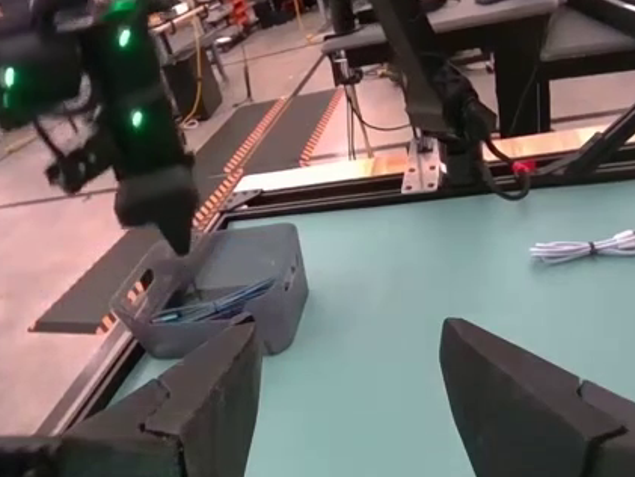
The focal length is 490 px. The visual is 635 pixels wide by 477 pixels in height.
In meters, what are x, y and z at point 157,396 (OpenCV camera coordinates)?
(-0.022, 0.022, 0.067)

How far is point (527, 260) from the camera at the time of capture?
0.54m

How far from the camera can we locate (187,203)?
15.22 inches

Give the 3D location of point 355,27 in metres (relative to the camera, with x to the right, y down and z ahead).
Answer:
(0.083, -0.464, 1.091)

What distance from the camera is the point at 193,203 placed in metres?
0.39

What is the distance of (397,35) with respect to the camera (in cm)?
53.8

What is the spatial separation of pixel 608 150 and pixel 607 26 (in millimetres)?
477

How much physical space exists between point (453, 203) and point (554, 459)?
627mm

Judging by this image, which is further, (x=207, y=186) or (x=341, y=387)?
(x=207, y=186)

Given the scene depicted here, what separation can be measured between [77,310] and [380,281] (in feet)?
7.30

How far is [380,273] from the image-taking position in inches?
22.93

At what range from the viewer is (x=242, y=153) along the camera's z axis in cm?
346.7

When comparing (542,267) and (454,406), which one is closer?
(454,406)

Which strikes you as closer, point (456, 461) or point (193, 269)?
point (456, 461)

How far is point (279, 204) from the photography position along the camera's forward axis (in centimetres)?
78.7

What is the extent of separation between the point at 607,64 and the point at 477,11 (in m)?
0.26

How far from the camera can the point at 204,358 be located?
81 millimetres

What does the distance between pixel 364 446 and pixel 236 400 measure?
352 mm

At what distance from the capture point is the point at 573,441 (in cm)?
6.2

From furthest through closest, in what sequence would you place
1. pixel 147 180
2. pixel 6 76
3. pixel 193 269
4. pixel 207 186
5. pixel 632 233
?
pixel 207 186, pixel 193 269, pixel 632 233, pixel 147 180, pixel 6 76

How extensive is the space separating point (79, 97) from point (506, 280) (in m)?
0.44

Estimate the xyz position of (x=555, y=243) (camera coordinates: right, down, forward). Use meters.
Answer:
(0.257, 0.006, 0.529)

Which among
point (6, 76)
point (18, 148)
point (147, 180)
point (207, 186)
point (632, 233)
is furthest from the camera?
point (18, 148)
